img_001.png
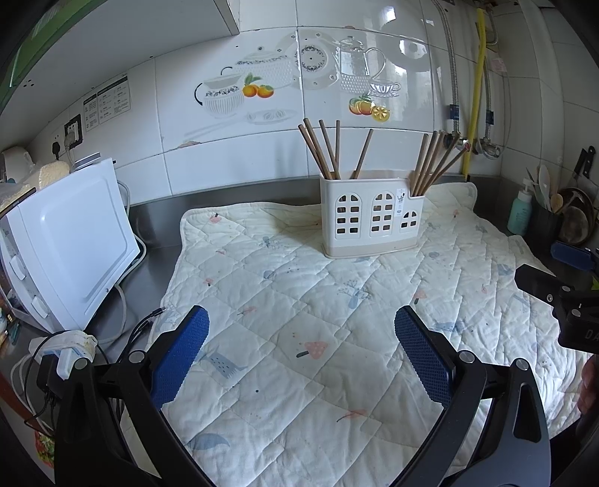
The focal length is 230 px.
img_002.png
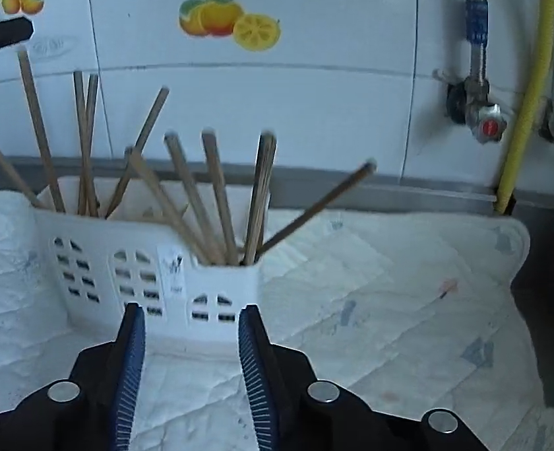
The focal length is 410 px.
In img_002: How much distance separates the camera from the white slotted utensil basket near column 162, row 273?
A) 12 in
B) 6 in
A)
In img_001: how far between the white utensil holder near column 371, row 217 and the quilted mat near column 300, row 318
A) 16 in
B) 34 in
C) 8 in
C)
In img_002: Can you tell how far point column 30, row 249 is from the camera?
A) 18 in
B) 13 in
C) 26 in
A)
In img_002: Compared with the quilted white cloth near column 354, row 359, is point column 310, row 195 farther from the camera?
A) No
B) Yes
B)
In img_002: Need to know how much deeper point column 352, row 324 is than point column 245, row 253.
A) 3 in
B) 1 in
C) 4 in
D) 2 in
C)
